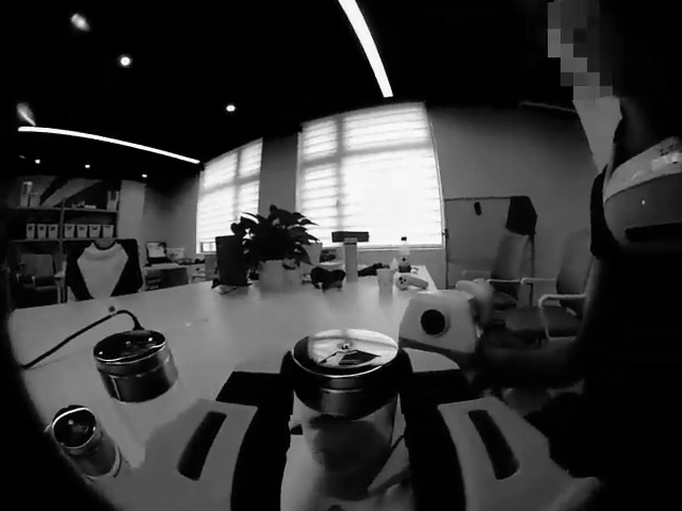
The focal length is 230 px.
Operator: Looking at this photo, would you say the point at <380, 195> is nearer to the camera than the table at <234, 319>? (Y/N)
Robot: N
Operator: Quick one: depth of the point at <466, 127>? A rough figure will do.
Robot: roughly 6 ft
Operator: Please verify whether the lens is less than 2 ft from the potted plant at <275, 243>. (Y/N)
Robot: N
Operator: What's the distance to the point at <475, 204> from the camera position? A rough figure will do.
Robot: roughly 6 ft
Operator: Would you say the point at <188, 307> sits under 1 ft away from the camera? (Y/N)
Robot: N
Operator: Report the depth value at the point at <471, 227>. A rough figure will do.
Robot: roughly 6 ft
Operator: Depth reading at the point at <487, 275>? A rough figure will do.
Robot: roughly 6 ft
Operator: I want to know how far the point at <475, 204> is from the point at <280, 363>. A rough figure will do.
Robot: roughly 7 ft
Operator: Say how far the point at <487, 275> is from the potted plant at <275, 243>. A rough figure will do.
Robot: roughly 6 ft
